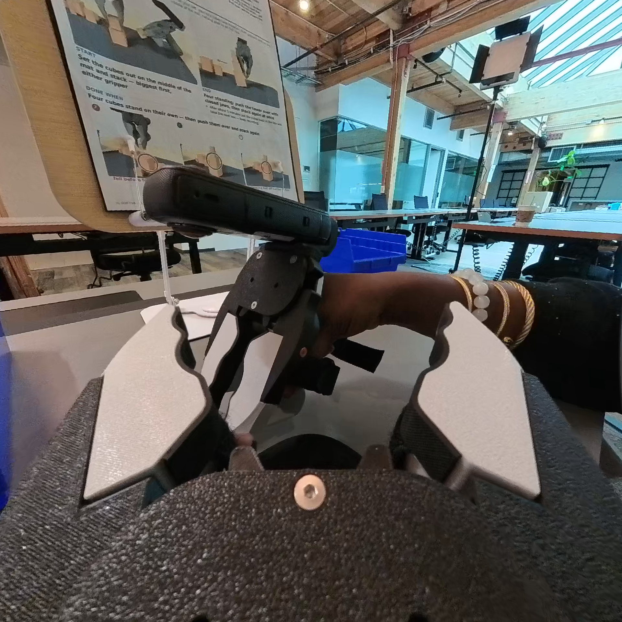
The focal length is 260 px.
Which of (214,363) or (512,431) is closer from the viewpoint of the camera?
(512,431)

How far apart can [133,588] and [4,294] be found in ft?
7.031

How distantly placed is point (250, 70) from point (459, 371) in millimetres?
513

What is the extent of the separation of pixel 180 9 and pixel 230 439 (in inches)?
19.86

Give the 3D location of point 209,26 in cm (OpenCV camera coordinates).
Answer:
(-13.8, -38.6, 35.4)

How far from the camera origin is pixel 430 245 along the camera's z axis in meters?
4.589

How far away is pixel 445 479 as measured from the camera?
0.063m

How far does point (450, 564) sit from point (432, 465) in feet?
0.089

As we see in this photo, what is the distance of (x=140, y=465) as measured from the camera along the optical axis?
58 mm

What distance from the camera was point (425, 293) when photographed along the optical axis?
208mm

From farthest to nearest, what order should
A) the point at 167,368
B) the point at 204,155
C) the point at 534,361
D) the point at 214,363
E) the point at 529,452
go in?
the point at 204,155, the point at 534,361, the point at 214,363, the point at 167,368, the point at 529,452

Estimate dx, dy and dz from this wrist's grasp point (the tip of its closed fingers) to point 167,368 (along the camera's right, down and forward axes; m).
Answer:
(-0.046, 0.027, -0.061)

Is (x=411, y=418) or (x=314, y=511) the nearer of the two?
(x=314, y=511)

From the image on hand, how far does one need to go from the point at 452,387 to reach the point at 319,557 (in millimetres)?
54

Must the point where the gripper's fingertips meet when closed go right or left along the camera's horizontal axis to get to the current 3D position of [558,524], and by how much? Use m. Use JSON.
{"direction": "right", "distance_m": 0.046}

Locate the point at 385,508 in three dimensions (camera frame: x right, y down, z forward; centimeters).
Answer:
(1.4, 3.6, 4.7)

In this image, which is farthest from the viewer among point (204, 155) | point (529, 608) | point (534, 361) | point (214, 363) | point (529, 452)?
point (204, 155)

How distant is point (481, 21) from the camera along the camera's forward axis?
315.7 centimetres

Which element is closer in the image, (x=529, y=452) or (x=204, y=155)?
(x=529, y=452)

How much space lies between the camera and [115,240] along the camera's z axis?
1715 millimetres

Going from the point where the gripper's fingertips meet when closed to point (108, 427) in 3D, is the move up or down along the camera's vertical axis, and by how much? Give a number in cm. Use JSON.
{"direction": "down", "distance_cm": 3.8}

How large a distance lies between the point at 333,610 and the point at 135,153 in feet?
1.364

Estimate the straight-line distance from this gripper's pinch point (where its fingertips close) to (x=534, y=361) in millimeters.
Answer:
227

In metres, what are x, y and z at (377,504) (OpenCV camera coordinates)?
(0.012, 0.036, 0.048)

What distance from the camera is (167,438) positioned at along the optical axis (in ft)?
0.208

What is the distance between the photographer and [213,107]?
0.365 meters

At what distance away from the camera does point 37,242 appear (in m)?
1.390
